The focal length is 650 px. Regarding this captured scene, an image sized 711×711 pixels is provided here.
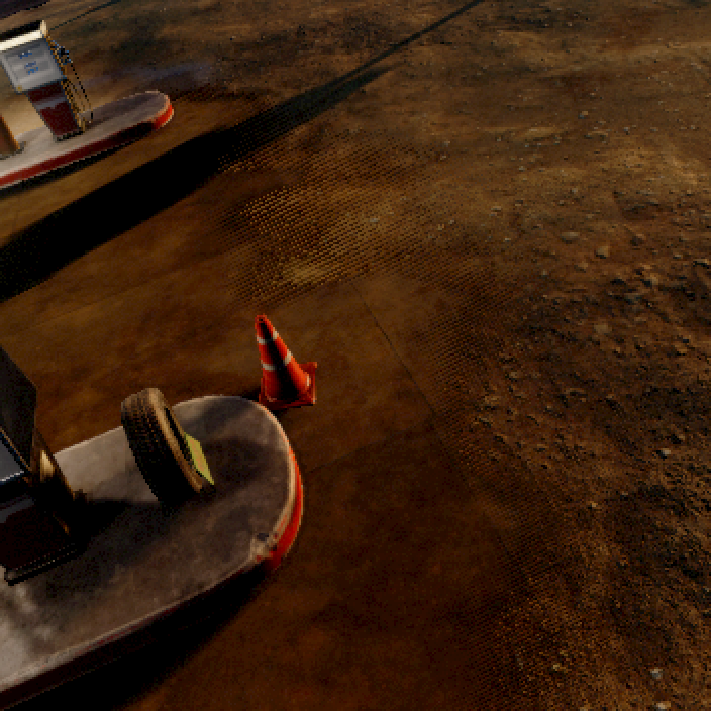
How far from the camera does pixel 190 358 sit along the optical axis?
525 centimetres

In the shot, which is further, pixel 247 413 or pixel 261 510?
pixel 247 413

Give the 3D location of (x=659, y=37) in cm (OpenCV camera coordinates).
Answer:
(365, -385, 750)

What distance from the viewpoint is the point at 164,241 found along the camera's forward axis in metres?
6.67

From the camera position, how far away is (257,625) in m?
3.62

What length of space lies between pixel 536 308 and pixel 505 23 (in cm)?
600

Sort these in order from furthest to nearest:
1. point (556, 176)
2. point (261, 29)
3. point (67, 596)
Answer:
point (261, 29)
point (556, 176)
point (67, 596)

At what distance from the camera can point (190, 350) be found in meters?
5.32

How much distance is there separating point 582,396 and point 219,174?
202 inches

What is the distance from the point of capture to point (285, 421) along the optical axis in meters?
4.57

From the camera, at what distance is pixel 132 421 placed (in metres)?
3.57

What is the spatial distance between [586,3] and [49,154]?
7.89m

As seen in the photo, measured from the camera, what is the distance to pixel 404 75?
8.35 meters

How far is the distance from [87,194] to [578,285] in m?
6.12

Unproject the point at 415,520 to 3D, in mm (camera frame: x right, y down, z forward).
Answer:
(329, 907, 3850)

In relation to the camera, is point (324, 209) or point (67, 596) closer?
point (67, 596)

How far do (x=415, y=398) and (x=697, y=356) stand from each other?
5.90 ft

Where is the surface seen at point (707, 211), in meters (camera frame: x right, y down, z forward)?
(2.78, -1.17, 5.14)

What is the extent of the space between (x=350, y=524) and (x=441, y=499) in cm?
54

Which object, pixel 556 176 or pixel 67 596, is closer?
pixel 67 596

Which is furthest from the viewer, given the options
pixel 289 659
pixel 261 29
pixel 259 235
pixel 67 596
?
pixel 261 29

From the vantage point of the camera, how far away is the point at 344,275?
565cm

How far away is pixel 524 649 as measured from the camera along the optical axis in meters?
3.32
